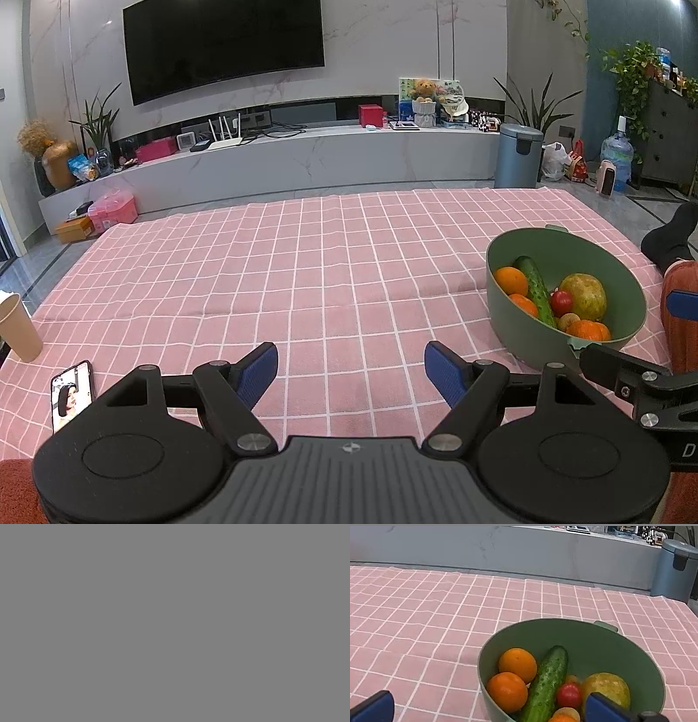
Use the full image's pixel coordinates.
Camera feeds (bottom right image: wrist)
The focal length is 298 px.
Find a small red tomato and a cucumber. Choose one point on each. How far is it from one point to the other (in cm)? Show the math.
Small red tomato: pixel (569, 696), depth ~ 29.3 cm
Cucumber: pixel (544, 687), depth ~ 30.5 cm
Gap in the image plane ~ 2.5 cm
Depth gap = 30.5 - 29.3 = 1.2 cm
Distance = sqrt(gap in the image plane**2 + depth gap**2) = sqrt(2.5**2 + 1.2**2) = 2.8 cm
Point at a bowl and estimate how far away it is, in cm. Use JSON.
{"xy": [626, 645], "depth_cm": 32.8}
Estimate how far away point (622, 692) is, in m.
0.28
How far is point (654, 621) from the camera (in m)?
0.54
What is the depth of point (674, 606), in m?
0.61
